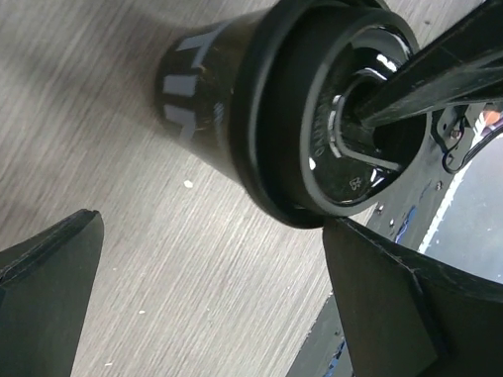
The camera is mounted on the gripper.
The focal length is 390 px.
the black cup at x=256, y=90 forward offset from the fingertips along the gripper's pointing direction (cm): 1.0
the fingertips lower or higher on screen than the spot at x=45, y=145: lower
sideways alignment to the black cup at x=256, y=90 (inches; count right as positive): 0.6
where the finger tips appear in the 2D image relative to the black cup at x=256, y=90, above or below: below
